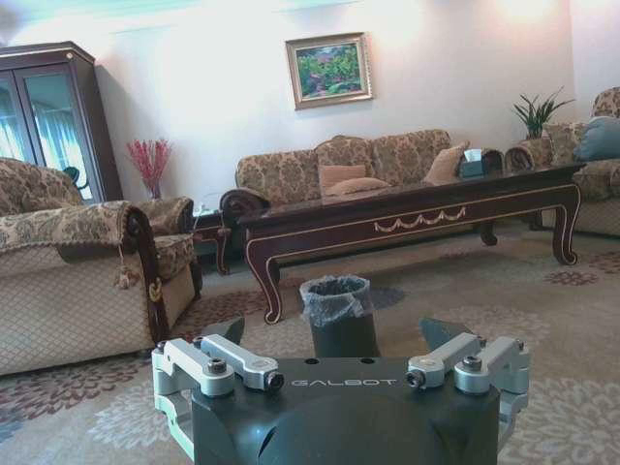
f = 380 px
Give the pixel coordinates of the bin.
(x=337, y=309)
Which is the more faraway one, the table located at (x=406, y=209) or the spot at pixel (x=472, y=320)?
table located at (x=406, y=209)
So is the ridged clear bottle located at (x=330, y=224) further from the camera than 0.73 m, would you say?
Not in frame.
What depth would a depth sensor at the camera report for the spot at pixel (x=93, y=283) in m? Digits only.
1.54
